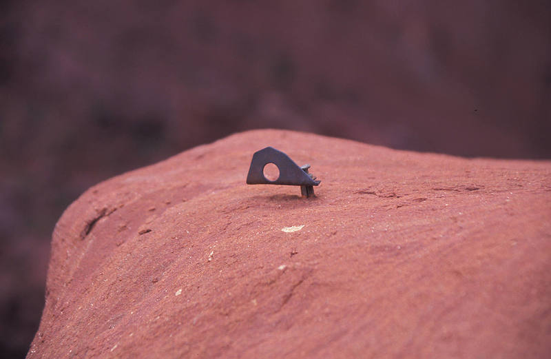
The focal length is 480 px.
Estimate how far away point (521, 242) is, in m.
0.345
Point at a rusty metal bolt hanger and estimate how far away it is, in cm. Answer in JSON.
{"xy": [284, 170], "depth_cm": 48.3}
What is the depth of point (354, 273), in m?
0.353
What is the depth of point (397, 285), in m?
0.336
